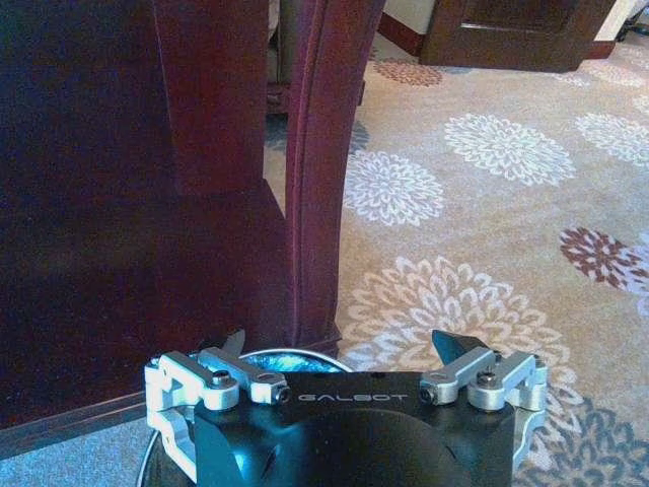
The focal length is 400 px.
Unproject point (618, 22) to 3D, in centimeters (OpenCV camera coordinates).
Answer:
(158.1, -118.8, 209.3)

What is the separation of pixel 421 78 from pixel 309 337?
1412mm

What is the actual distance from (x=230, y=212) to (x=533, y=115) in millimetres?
1318

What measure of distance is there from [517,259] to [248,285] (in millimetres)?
632

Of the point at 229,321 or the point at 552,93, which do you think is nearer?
the point at 229,321

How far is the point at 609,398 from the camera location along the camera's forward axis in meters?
0.696

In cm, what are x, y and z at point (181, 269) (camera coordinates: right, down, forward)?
(-24.6, 4.1, 70.0)

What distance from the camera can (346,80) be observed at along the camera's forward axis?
39.4 cm

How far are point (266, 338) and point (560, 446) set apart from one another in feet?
1.639

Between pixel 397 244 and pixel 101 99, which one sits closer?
pixel 101 99

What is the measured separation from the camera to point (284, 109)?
113.2cm

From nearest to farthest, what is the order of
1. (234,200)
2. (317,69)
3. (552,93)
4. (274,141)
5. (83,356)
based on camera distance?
(317,69) → (83,356) → (234,200) → (274,141) → (552,93)

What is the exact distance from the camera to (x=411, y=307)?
787 mm

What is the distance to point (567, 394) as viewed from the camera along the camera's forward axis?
0.693 metres

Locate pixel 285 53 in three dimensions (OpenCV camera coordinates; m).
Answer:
(-0.089, -0.491, 1.003)

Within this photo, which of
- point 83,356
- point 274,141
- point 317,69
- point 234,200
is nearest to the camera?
point 317,69

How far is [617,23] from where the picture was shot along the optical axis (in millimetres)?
2090

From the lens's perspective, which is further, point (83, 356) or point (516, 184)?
point (516, 184)

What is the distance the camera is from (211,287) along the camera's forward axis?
68.4cm

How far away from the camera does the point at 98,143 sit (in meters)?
0.691

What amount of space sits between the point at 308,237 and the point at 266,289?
217 mm

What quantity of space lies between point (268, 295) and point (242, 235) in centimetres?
15.0

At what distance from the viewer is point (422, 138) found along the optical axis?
1.284 m
